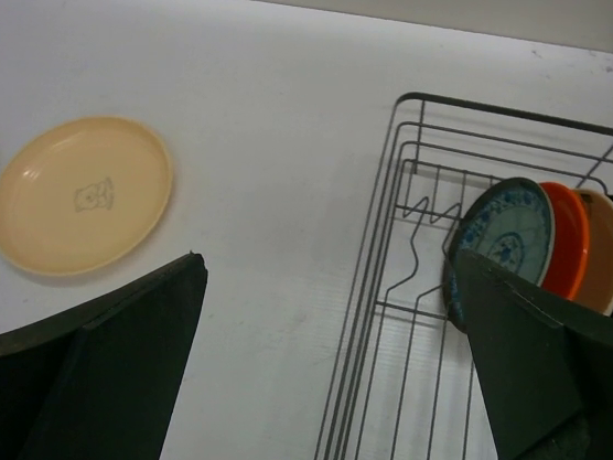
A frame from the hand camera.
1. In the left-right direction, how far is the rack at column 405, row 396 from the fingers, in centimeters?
6.2 centimeters to the right.
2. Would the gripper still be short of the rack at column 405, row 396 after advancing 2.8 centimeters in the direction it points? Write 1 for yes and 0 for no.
1
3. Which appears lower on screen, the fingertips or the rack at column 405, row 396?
The rack at column 405, row 396.
